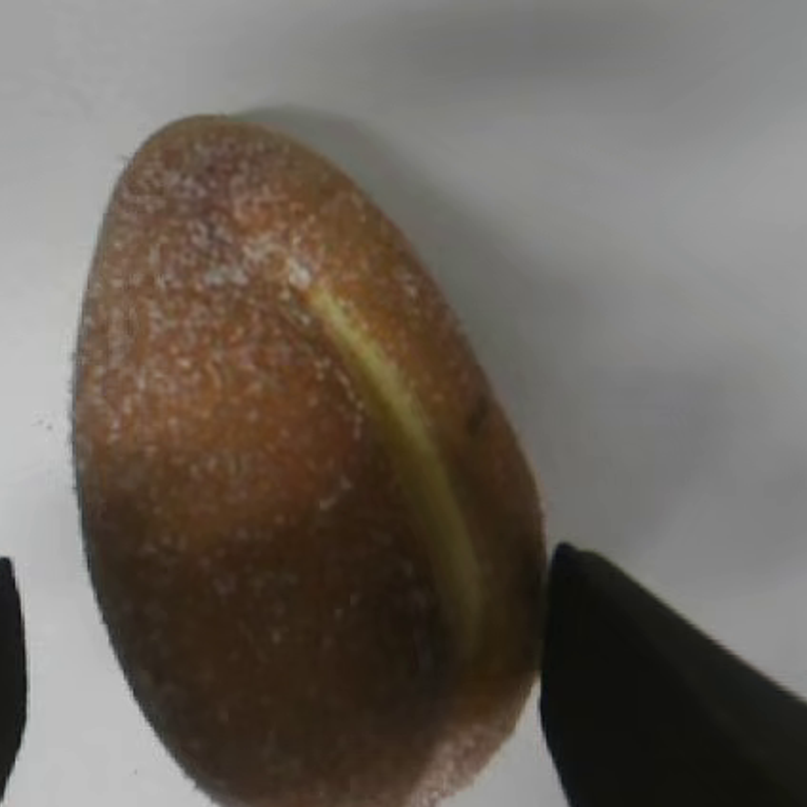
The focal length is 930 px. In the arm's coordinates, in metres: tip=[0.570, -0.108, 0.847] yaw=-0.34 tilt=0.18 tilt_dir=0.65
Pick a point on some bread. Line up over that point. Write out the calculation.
Bread: at (290, 514)
Going straight down, the gripper lands at: (285, 618)
Offset right in the image ≈ 0.000 m
Offset up in the image ≈ 0.015 m
Image right, in the arm's axes = (cos(yaw), sin(yaw)) = (cos(-0.34), sin(-0.34)) = (0.943, -0.333)
Image up, in the arm's axes = (-sin(yaw), cos(yaw)) = (0.333, 0.943)
Move = offset right * image right + offset up * image up = 0.000 * (0.943, -0.333) + 0.015 * (0.333, 0.943) = (0.005, 0.014) m
Goal = tip + move = (0.570, -0.108) + (0.005, 0.014) = (0.575, -0.094) m
Distance to move = sqrt(0.005^2 + 0.014^2) = 0.015 m
Already lined up (within 0.02 m)? 0.015 < 0.02, so yes
